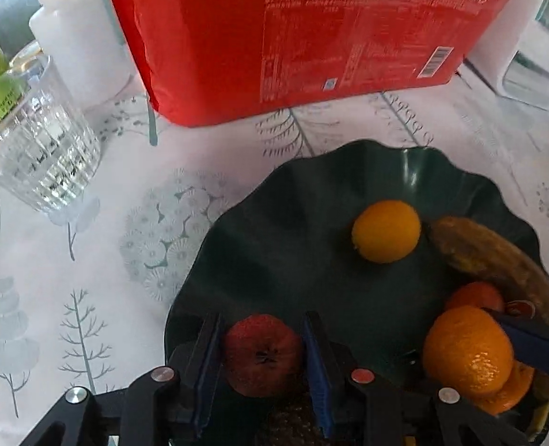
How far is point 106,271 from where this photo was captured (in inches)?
5.81

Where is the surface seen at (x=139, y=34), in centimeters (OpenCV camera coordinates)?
(-6.6, -9.8, 11.4)

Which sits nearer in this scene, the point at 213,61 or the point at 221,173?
the point at 213,61

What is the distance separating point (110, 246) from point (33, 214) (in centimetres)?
8.3

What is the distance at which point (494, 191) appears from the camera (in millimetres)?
150

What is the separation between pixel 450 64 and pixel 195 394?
0.29 meters

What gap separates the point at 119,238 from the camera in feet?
0.51

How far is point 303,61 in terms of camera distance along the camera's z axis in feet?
0.51

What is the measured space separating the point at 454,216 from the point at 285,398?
0.460 ft

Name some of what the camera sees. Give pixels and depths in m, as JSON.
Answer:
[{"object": "shared green plate", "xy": [426, 162], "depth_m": 0.157}, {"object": "small red apple", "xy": [261, 356], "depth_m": 0.094}, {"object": "tree-patterned tablecloth", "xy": [70, 304], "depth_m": 0.137}]

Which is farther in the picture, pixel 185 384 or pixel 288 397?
pixel 288 397

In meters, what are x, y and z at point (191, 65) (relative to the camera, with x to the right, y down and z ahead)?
(-0.042, -0.085, 0.136)

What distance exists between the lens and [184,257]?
0.15 m

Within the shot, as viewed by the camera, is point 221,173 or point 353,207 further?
point 221,173

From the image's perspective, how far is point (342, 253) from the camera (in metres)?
0.15

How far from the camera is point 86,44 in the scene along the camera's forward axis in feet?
0.51

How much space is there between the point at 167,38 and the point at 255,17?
0.04 meters

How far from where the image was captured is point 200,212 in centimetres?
16.5
